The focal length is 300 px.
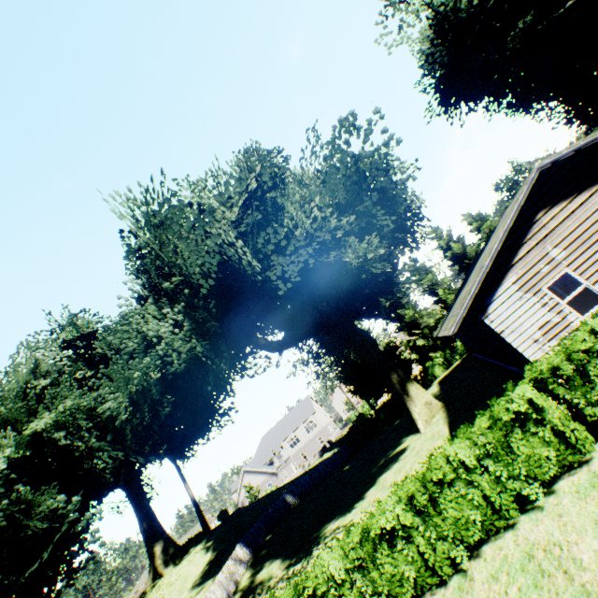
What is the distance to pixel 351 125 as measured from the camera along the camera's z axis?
1794cm

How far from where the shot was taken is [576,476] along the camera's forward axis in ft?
20.7

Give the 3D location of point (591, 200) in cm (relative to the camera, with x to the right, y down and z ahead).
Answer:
(1015, -342, 1036)

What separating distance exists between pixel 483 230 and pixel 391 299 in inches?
799

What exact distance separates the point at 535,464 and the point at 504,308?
19.9ft

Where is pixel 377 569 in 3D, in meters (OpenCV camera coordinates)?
(1.82, 6.30, 6.96)

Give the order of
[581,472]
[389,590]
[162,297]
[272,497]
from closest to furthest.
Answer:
[581,472]
[389,590]
[162,297]
[272,497]

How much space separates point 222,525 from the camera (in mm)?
32656

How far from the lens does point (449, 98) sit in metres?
18.3

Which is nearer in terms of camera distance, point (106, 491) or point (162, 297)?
point (162, 297)

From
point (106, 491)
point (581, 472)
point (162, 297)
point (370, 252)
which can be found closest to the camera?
point (581, 472)

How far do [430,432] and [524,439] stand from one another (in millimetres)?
12074

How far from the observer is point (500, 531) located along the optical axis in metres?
6.41

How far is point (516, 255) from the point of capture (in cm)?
1103

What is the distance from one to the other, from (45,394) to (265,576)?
81.4 ft

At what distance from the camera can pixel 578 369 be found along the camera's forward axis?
6.88m

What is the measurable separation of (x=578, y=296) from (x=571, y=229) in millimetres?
9829

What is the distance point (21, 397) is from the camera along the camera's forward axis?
76.4 ft

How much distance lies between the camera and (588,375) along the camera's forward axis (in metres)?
6.80

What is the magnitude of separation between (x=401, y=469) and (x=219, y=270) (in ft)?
46.1

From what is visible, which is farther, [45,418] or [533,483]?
[45,418]

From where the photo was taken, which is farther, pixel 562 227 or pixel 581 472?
pixel 562 227

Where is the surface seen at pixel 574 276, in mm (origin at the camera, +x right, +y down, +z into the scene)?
(9476, -788, 10297)
